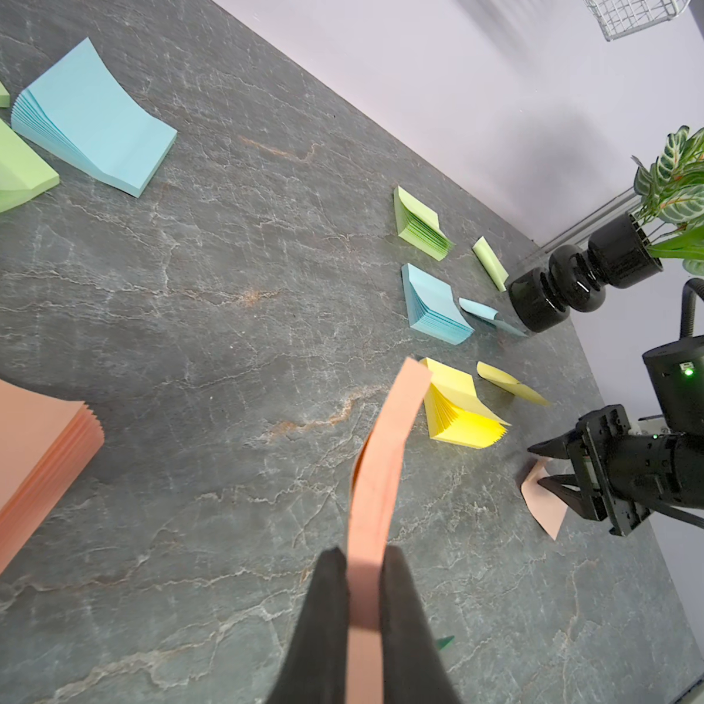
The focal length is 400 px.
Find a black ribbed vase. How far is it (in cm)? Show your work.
Position in the image: (616, 262)
Edge pixels: (564, 245), (599, 306)
Size in pixels = sqrt((599 - 564)^2 + (306 - 245)^2) = 70 px
Physical size ≈ 9.7 cm
Distance = focal length * physical size / size in pixels = 400 * 9.7 / 70 = 55.4 cm
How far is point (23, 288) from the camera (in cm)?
21.3
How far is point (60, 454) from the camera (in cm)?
16.6
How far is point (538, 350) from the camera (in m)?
0.620
